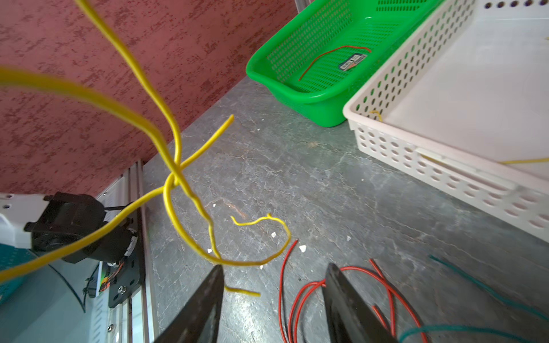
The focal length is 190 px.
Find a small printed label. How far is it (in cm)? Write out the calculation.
Position in the image: (353, 59)
Endpoints: (341, 70), (362, 54)
Span in pixels = √((362 - 341)² + (70 - 54)²) = 26 px
Physical span ≈ 5.7 cm
Distance from the camera = focal length · physical span / span in pixels = 190 · 5.7 / 26 = 41.7 cm
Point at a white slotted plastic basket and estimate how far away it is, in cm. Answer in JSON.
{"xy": [466, 113], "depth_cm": 25.4}
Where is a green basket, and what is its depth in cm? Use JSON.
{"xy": [374, 24], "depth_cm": 45.5}
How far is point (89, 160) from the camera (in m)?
0.559
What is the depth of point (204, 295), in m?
0.073
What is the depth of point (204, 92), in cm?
63.3
